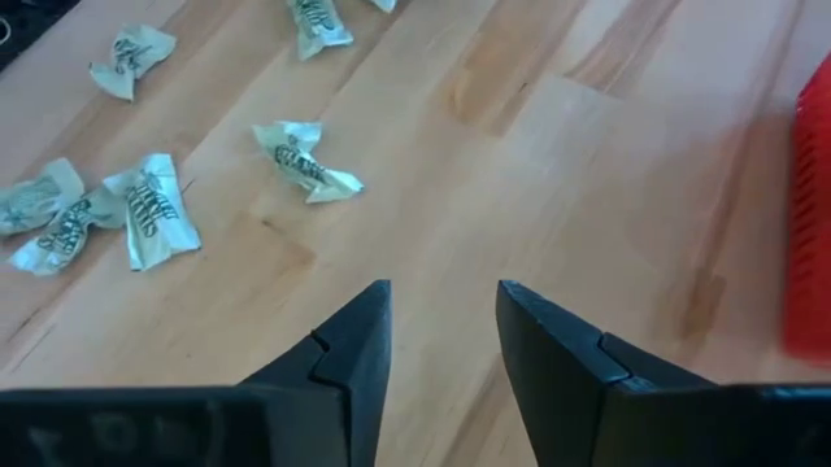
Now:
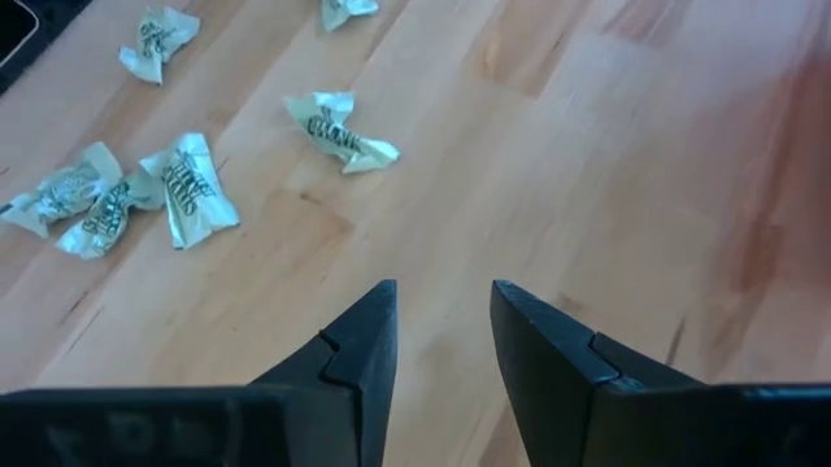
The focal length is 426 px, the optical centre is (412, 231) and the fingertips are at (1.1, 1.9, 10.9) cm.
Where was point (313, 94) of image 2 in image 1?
[282, 122]
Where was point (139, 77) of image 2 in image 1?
[109, 93]
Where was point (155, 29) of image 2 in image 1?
[130, 45]
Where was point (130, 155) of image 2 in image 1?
[94, 172]
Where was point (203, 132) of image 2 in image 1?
[170, 154]
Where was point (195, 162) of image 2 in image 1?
[159, 183]
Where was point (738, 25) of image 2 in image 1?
[693, 78]
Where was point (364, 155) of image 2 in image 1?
[328, 186]
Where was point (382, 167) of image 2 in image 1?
[345, 199]
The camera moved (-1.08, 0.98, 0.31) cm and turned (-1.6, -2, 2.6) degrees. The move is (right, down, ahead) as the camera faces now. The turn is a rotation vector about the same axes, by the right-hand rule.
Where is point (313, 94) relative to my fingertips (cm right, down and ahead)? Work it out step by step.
Match in image 1: (282, 122)
Lens distortion: small
Corrected for the turn = (282, 122) rotated by (1.6, 2, -2.6) degrees = (292, 116)
Disparity in y = 116 - 94 = 22 px
Pixels from centre = 116 - 231 = -115 px
Depth = (focal length * move down - pixels from centre * move ahead) / disparity = (426 * 0.98 - (-115) * 0.31) / 22 = (417.48 - (-35.65)) / 22 = 453.13 / 22 = 20.6 cm
Right of the camera = (x - centre x) * depth / focal length = (313 - 412) * 20.6 / 426 = -4.8 cm
Down from the camera = (y - centre y) * depth / focal length = (94 - 231) * 20.6 / 426 = -6.6 cm
Offset = (right, down, depth) - fingertips = (-4.8, -6.6, 20.6) - (1.1, 1.9, 10.9) = (-5.9, -8.5, 9.7) cm
Between the fingers? no
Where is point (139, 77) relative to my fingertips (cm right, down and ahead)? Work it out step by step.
Match in image 1: (109, 93)
Lens distortion: small
Corrected for the turn = (109, 93) rotated by (1.6, 2, -2.6) degrees = (122, 97)
Disparity in y = 97 - 77 = 20 px
Pixels from centre = 97 - 231 = -134 px
Depth = (focal length * move down - pixels from centre * move ahead) / disparity = (426 * 0.98 - (-134) * 0.31) / 20 = (417.48 - (-41.54)) / 20 = 459.02 / 20 = 23.0 cm
Right of the camera ~ -15.0 cm
Down from the camera ~ -8.4 cm
Offset = (right, down, depth) - fingertips = (-15.0, -8.4, 23.0) - (1.1, 1.9, 10.9) = (-16.1, -10.3, 12.1) cm
Between the fingers? no
